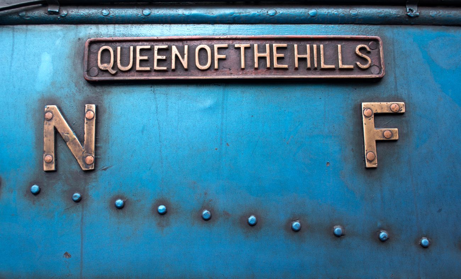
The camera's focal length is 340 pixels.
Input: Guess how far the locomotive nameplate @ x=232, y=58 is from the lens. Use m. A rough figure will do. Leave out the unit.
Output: 0.68
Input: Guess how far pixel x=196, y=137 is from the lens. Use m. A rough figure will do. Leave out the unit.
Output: 0.66
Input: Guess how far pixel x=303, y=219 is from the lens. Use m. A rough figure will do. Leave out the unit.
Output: 0.64
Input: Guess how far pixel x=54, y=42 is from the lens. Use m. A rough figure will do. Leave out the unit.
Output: 0.69
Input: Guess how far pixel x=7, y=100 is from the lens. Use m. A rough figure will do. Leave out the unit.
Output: 0.66
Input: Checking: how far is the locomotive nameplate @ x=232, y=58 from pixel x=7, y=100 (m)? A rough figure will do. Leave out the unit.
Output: 0.45
